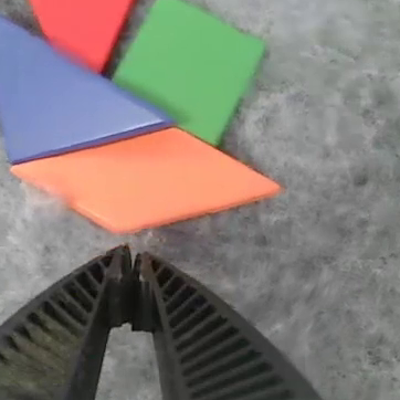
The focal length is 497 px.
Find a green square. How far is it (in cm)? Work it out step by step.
Position in the image: (191, 64)
Opposite edges: (135, 37), (243, 95)
Apparent span = sqrt((243 - 135)^2 + (95 - 37)^2) = 123 px
Actual span ≈ 3.6 cm
Distance = focal length * actual span / apparent span = 497 * 3.6 / 123 = 14.5 cm
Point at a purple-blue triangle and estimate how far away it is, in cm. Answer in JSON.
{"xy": [51, 97], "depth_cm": 13.5}
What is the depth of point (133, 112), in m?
0.133
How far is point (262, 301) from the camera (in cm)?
14.1
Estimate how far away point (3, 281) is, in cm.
13.8
